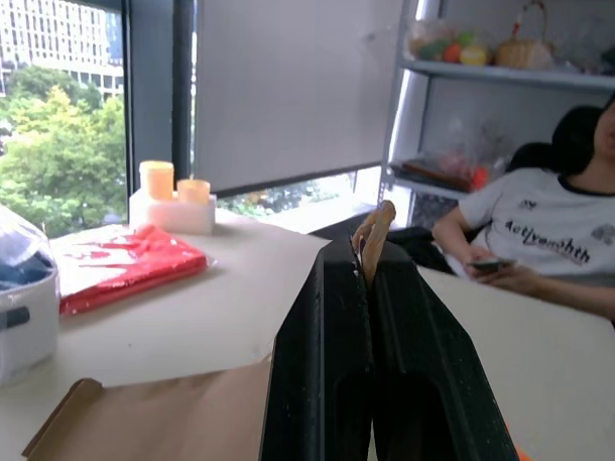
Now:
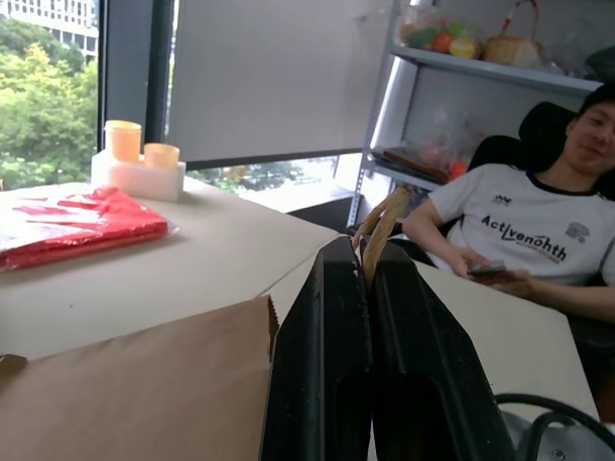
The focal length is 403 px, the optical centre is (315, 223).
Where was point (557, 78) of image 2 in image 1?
[573, 77]
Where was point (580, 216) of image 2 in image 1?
[610, 218]
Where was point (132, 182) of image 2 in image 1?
[168, 219]
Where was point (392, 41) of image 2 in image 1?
[402, 56]
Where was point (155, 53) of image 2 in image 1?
[178, 91]
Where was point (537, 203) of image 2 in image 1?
[566, 205]
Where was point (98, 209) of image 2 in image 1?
[140, 249]
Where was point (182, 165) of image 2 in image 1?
[213, 198]
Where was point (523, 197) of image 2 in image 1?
[552, 201]
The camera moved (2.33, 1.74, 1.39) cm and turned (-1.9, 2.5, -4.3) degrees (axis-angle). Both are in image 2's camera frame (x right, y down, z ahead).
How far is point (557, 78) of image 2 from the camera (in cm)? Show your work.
In image 1: (573, 77)
Lens distortion: small
Corrected for the turn = (573, 77) rotated by (1.9, -2.5, 4.3) degrees = (562, 85)
Disparity in y = 85 − 78 = 7 px, too small to triangulate
Estimated depth ≈ 108.8 cm
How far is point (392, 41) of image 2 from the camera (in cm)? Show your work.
In image 1: (402, 56)
Lens distortion: small
Corrected for the turn = (402, 56) rotated by (1.9, -2.5, 4.3) degrees = (398, 48)
Disparity in y = 48 − 41 = 7 px, too small to triangulate
Estimated depth ≈ 133.0 cm
